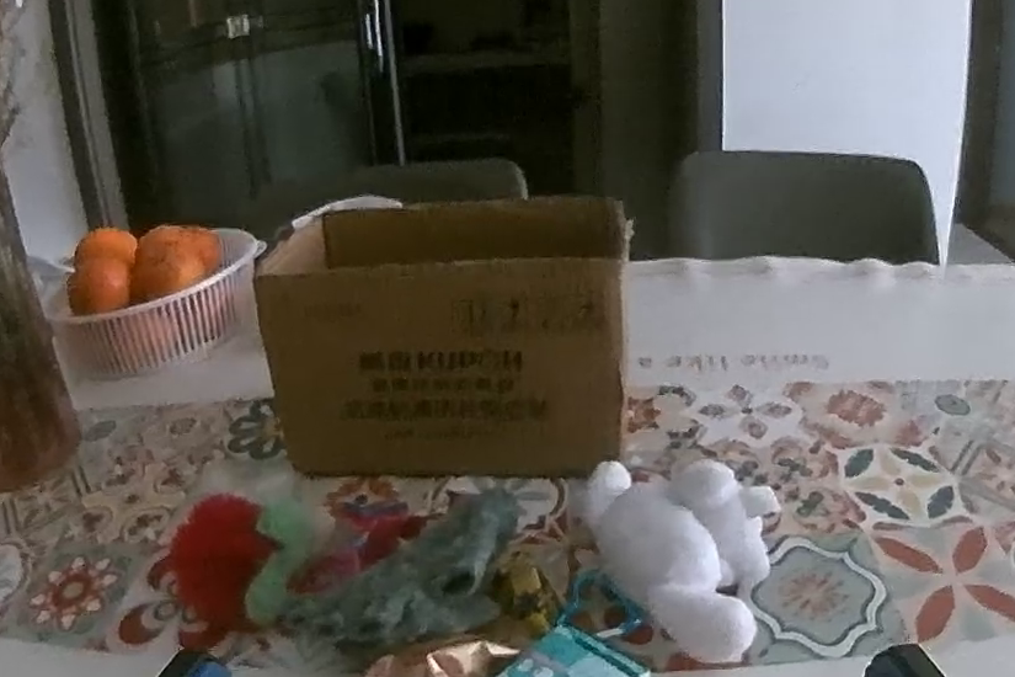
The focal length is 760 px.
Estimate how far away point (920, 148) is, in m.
1.526
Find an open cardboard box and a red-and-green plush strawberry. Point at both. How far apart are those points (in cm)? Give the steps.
Open cardboard box: pixel (447, 351), depth ~ 45.9 cm
Red-and-green plush strawberry: pixel (226, 554), depth ~ 38.2 cm
Offset across the image ~ 16.1 cm
Depth offset = 45.9 - 38.2 = 7.7 cm
Total distance = sqrt(offset across the image**2 + depth offset**2) = sqrt(16.1**2 + 7.7**2) = 17.8 cm
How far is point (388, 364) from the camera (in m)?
0.467
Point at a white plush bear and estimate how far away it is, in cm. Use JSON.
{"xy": [683, 540], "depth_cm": 37.5}
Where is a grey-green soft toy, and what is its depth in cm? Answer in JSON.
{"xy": [410, 591], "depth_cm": 33.2}
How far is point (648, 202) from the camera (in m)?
1.858
